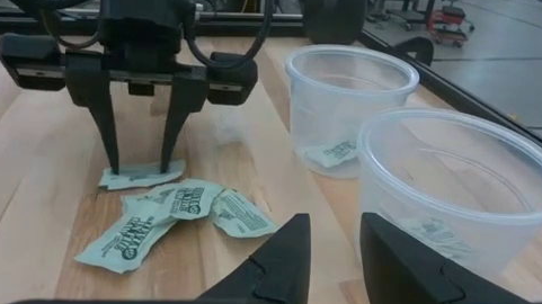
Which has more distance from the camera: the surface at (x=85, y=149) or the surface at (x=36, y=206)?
That would be the surface at (x=85, y=149).
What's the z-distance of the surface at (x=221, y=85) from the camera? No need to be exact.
Approximately 332 mm.
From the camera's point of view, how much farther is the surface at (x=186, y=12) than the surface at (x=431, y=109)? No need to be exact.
Close to 40 mm.
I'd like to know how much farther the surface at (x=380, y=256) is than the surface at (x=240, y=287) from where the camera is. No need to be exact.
Estimated 21 mm.
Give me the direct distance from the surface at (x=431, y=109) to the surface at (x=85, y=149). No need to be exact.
I get 283 mm.
